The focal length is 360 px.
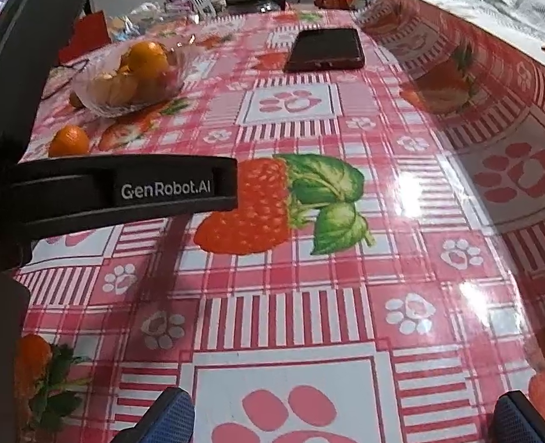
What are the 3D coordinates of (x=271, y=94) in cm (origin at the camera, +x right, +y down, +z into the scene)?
(-0.5, -10.9, 29.6)

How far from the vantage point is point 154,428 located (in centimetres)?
8.2

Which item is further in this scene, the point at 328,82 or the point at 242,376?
the point at 328,82

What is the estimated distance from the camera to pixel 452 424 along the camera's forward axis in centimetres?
9.2

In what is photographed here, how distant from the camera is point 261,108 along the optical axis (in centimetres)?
27.6

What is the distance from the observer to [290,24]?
1.684 ft

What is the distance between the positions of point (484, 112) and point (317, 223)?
14.5 centimetres

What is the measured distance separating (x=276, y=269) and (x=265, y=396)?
0.183 ft

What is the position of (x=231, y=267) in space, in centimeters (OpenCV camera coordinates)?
(-1.8, 2.0, 15.7)

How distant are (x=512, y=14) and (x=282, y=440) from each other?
1.979 meters

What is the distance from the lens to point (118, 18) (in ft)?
3.287

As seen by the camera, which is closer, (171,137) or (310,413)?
(310,413)

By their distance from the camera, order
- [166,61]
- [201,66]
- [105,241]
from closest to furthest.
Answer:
[105,241]
[166,61]
[201,66]

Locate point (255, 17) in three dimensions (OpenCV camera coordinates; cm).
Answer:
(-4.8, -37.3, 58.4)

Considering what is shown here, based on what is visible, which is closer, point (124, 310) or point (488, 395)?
point (488, 395)

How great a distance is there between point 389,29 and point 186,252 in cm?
40.9

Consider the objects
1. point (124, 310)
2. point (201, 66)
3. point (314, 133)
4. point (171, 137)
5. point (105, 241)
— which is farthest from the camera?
point (201, 66)

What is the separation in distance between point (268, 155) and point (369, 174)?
0.063m

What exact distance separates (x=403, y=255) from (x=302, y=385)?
7.2cm

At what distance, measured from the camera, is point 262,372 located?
11.8 centimetres

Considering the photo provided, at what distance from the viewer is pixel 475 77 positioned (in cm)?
22.7

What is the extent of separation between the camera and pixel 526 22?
3.904 ft

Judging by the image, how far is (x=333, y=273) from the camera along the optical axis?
14.6 centimetres
